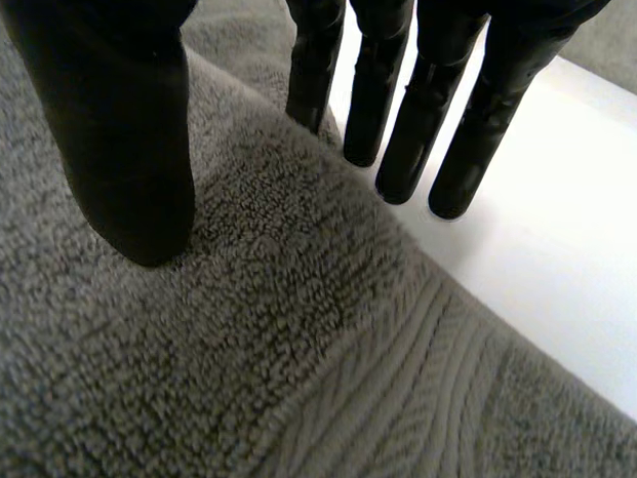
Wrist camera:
How far is pixel (564,78) to pixel (596,22)?
[1] 16.1 inches [2] 4.4 inches [3] 2.3 inches [4] 8.4 inches

[2] 4.4 inches

Distance of pixel (564,78) from the lens?
[1] 16.6 inches [2] 26.7 inches

[1] 16.6 inches

So how far away from us is pixel (602,74) in this picture?
[1] 18.7 inches [2] 36.7 inches [3] 71.9 inches [4] 9.5 inches

[1] 18.7 inches

I want to know how far pixel (608,23) is from pixel (602,74).
[1] 2.1 inches [2] 3.6 inches

[1] 2.1 inches

what is distance of pixel (618,51) to the camera
[1] 18.1 inches [2] 85.0 inches [3] 39.2 inches

[1] 18.1 inches

How far away from the viewer does pixel (608,23) sit?
[1] 18.0 inches [2] 9.0 inches [3] 12.7 inches

[1] 18.0 inches

Between pixel (587,98) and pixel (622,88), how far is it?
[1] 7.3 inches [2] 4.5 inches

[2] 4.5 inches

How far away does pixel (587,98) sit from the point where this was shot?
[1] 5.1 inches [2] 9.0 inches [3] 15.7 inches [4] 27.6 inches

[3] 15.7 inches

